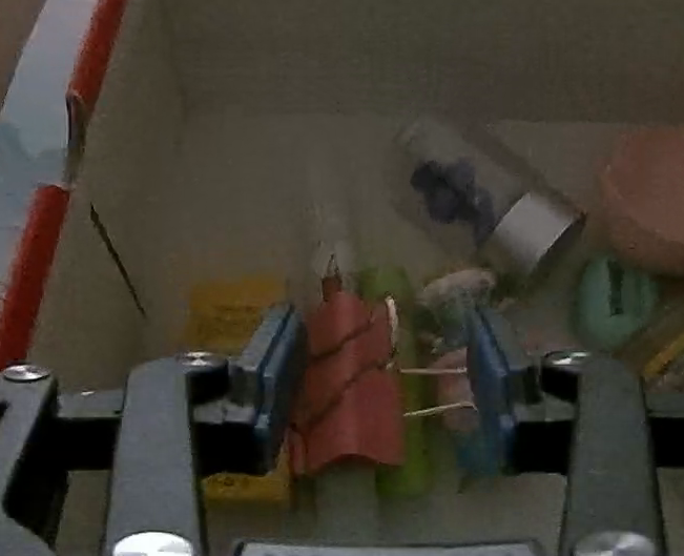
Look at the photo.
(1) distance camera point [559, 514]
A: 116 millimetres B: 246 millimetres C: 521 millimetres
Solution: B: 246 millimetres
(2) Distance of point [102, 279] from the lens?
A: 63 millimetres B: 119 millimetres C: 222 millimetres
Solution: C: 222 millimetres
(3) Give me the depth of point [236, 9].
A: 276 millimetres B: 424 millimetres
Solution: A: 276 millimetres
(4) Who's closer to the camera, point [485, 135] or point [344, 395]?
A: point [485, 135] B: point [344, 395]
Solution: B: point [344, 395]
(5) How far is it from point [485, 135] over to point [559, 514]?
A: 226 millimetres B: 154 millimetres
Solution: B: 154 millimetres
